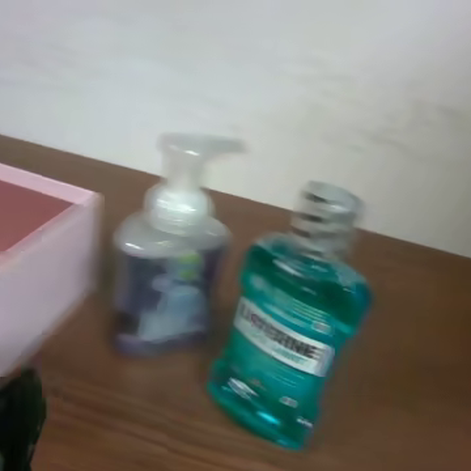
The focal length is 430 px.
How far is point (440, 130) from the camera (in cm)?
55.5
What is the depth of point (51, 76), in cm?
59.4
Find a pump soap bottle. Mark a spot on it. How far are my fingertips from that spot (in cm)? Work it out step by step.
Where the fingertips would meet: at (246, 390), depth ≈ 9.5 cm
Pump soap bottle: at (170, 237), depth ≈ 28.4 cm
Ahead = object depth − fingertip depth = 28.4 − 9.5 = 18.9 cm
Right of the fingertips ≈ -5.1 cm
Down from the fingertips ≈ -3.3 cm
Distance = √(ahead² + right² + down²) = √(18.9² + (-5.1)² + (-3.3)²) = 19.9 cm
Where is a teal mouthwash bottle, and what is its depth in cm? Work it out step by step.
Position in the image: (305, 300)
Edges: (241, 285), (351, 334)
Span in the image = √((351 − 241)² + (334 − 285)²) = 120 px
True span ≈ 6.9 cm
Depth = focal length × true span ÷ span in the image = 430 × 6.9 ÷ 120 = 24.7 cm
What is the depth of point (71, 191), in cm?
34.4
